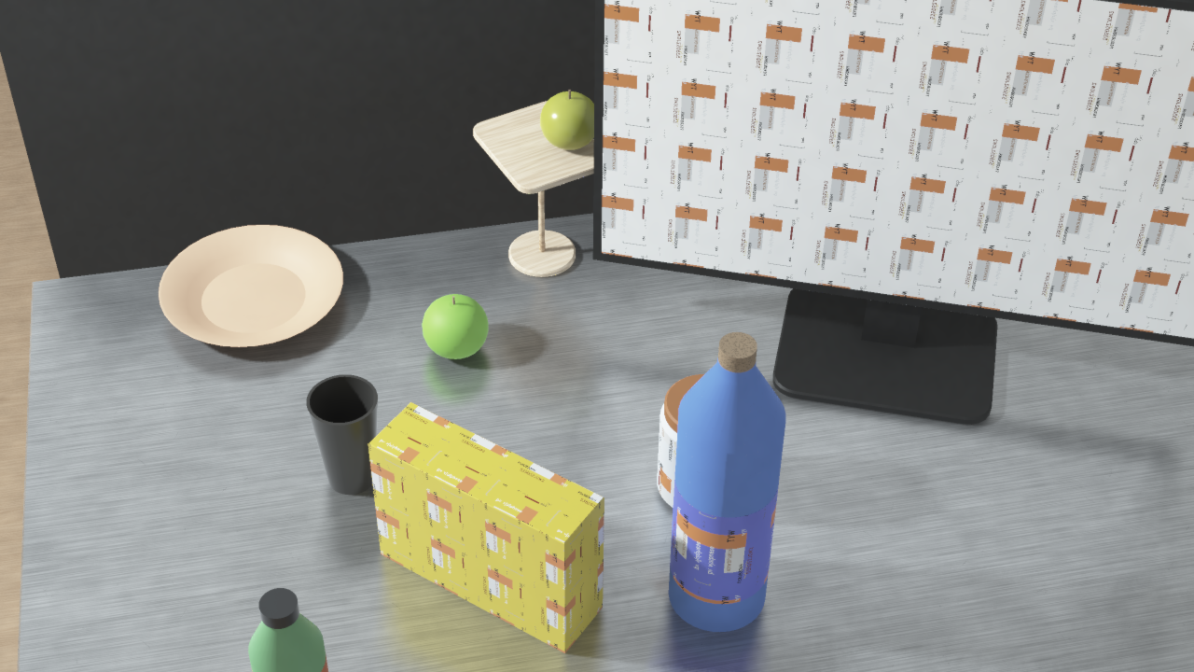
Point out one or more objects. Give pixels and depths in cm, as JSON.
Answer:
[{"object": "box", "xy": [489, 525], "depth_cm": 152.5}, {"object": "cup", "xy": [344, 429], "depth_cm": 163.8}]

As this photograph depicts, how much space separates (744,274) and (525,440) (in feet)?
0.916

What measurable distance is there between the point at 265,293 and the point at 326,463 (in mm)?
294

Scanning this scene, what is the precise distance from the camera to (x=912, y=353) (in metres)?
1.845

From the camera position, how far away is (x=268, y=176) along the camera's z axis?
2174mm

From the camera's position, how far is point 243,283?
192.4cm

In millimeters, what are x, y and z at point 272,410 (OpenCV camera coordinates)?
(-323, 74, 1793)

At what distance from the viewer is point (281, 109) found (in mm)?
2112

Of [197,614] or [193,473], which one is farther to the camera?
[193,473]

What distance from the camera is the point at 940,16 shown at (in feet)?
5.149

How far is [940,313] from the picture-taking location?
74.40 inches

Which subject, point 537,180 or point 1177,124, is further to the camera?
point 537,180

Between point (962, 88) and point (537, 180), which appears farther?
point (537, 180)

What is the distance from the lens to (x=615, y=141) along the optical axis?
5.700 ft

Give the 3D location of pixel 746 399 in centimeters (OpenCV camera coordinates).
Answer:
(11.9, 5.0, 142.8)

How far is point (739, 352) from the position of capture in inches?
55.54

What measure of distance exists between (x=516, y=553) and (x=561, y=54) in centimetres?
80.2

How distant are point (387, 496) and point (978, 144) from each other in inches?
24.64
